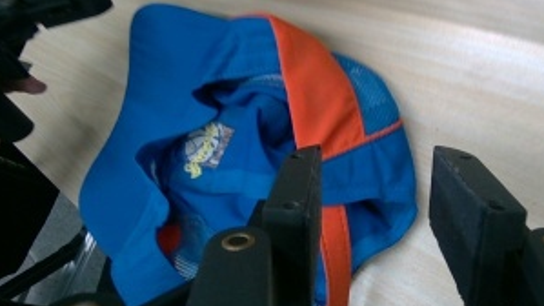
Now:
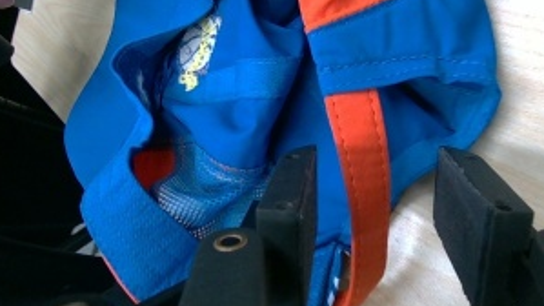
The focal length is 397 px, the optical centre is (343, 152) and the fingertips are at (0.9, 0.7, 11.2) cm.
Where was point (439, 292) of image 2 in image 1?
out of view
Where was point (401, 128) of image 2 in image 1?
[358, 227]
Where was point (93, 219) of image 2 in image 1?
[123, 282]
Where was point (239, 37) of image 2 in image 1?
[246, 150]
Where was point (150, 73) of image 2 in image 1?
[159, 161]
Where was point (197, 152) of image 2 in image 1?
[205, 229]
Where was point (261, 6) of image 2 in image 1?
[264, 135]
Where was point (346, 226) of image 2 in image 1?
[321, 289]
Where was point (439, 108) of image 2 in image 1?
[381, 212]
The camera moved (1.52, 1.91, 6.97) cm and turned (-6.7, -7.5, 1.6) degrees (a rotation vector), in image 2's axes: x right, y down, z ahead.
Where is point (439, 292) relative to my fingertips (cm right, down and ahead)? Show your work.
Match in image 1: out of view, so can't triangulate
Estimated depth ≈ 12.2 cm
Right of the camera = (x − centre x) × depth ÷ focal length = (439 − 343) × 12.2 ÷ 397 = 3.0 cm
Down from the camera = (y − centre y) × depth ÷ focal length = (292 − 152) × 12.2 ÷ 397 = 4.3 cm
From the fingertips = (right, down, depth) − fingertips = (3.0, 4.3, 12.2) − (0.9, 0.7, 11.2) = (2.1, 3.6, 1.0) cm
Would the fingertips close on that exact spot? no
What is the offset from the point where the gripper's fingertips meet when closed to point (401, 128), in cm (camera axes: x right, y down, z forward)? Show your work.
Match in image 1: (358, 227)
Lens distortion: small
Corrected for the turn = (358, 227) rotated by (6.7, 7.5, -1.6) degrees = (411, 179)
Shift in y = 179 − 128 = 51 px
Pixels from centre = 179 − 152 = 27 px
Depth = (focal length × move down − pixels from centre × move ahead) ÷ shift = (397 × 1.91 − 27 × 6.97) ÷ 51 = (758.27 − 188.19) ÷ 51 = 570.08 ÷ 51 = 11.2 cm
Right of the camera = (x − centre x) × depth ÷ focal length = (401 − 343) × 11.2 ÷ 397 = 1.6 cm
Down from the camera = (y − centre y) × depth ÷ focal length = (128 − 152) × 11.2 ÷ 397 = -0.7 cm
From the fingertips = (right, down, depth) − fingertips = (1.6, -0.7, 11.2) − (0.9, 0.7, 11.2) = (0.7, -1.4, 0.0) cm
Would the fingertips close on that exact spot? maybe
